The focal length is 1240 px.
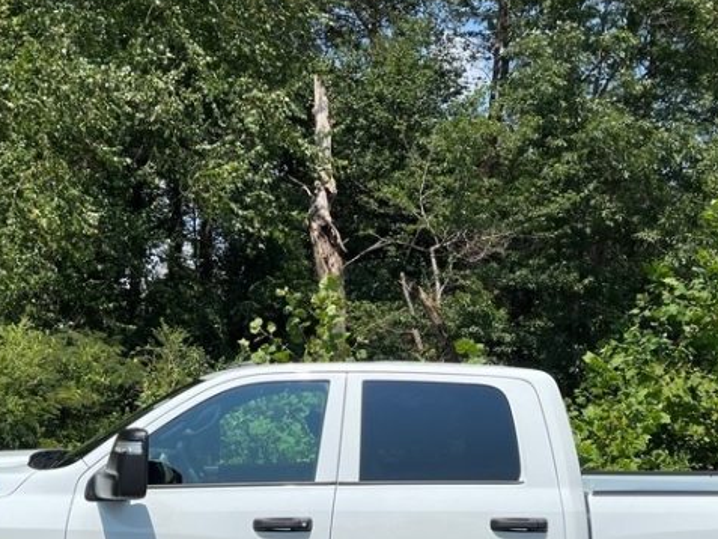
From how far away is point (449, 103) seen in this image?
25889mm

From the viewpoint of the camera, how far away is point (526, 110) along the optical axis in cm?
2183

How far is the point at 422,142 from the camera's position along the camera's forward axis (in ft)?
80.8

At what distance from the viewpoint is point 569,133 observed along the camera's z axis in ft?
70.0

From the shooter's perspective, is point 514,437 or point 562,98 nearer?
point 514,437

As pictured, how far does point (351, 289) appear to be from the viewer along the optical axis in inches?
990

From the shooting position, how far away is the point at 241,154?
19.9 meters

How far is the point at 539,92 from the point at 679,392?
10000 millimetres

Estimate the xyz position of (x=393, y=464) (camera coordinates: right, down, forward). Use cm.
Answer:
(15, 85, 541)

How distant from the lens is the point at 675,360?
1306cm

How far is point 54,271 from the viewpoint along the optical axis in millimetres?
17995

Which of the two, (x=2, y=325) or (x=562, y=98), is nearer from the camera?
(x=2, y=325)

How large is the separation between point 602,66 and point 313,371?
57.1 feet

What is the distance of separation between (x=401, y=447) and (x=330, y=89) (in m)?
20.8

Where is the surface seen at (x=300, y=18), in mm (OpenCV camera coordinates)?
(-1031, -4423, 22272)

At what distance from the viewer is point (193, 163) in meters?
20.1

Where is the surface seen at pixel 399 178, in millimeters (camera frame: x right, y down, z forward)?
(795, -1764, 24266)

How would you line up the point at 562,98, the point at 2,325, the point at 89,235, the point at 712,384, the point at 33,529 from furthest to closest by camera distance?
the point at 562,98, the point at 89,235, the point at 2,325, the point at 712,384, the point at 33,529

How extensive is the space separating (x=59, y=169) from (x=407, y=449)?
12.8 m

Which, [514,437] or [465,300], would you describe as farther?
[465,300]

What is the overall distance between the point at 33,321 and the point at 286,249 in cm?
637

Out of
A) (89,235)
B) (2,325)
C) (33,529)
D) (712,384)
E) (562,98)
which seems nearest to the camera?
(33,529)

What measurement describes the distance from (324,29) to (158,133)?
9129 millimetres
